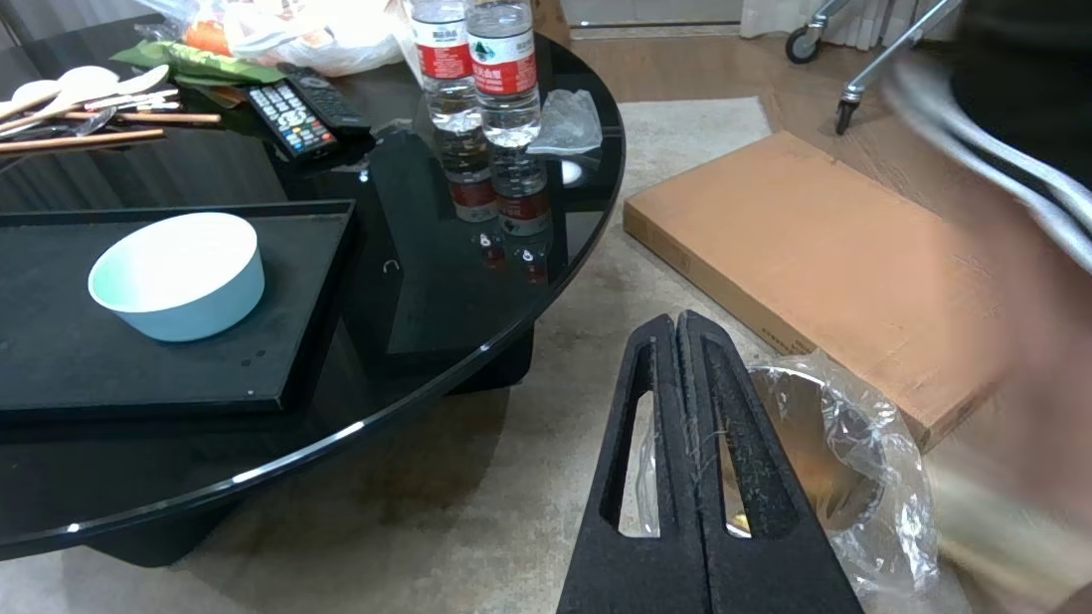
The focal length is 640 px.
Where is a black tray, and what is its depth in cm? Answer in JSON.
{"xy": [78, 369], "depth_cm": 47.3}
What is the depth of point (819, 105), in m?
1.62
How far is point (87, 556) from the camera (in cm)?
83.6
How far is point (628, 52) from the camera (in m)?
1.83
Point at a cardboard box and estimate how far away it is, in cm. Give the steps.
Position in the image: (837, 267)
Edge pixels: (693, 170), (997, 378)
Size in the image = √((997 - 693)² + (378 - 170)²) = 368 px
Actual size ≈ 68.9 cm
Depth = focal length · actual size / size in the image = 640 · 68.9 / 368 = 119.8 cm
